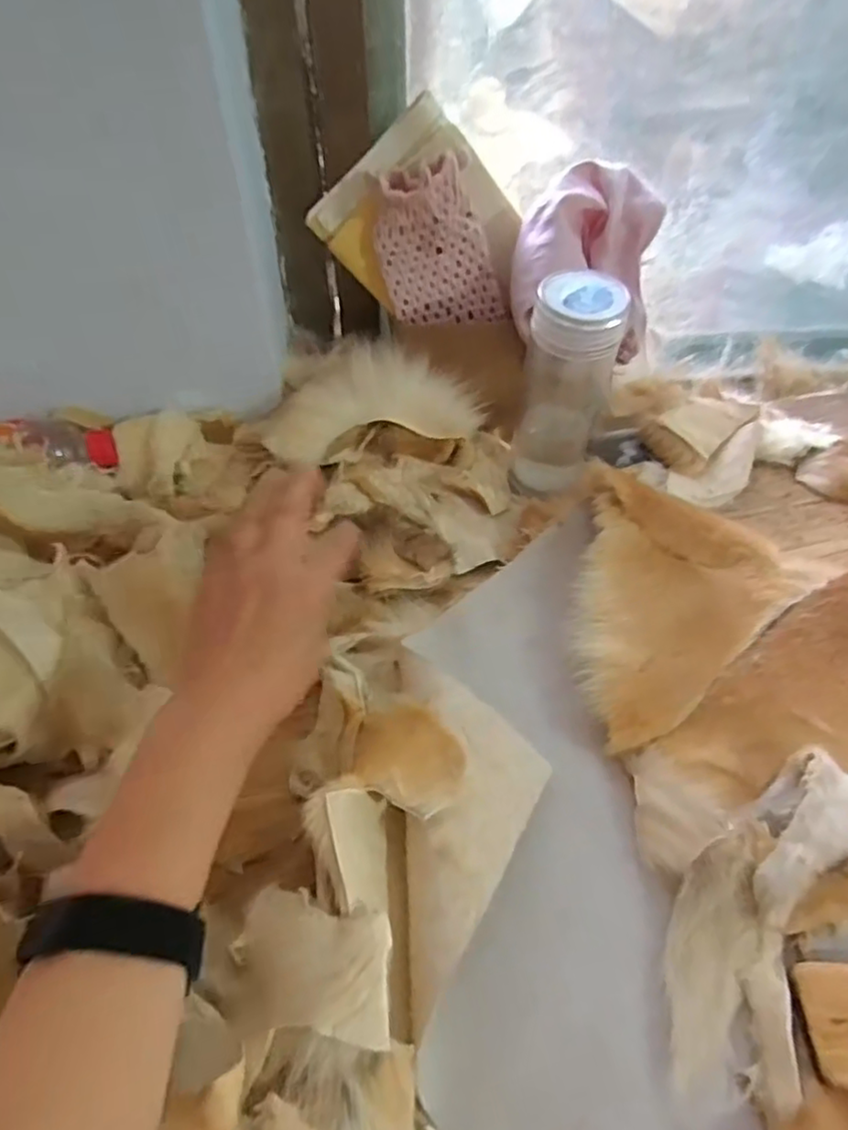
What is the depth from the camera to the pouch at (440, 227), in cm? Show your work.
Opposite edges: (407, 165), (456, 324)
Actual span across the view: about 13.2 cm
Span in the image = sqrt((456 - 407)^2 + (324 - 165)^2) = 166 px
Focal length: about 660 px
Distance from the camera = focal length * actual span / span in the image = 660 * 13.2 / 166 = 52.5 cm
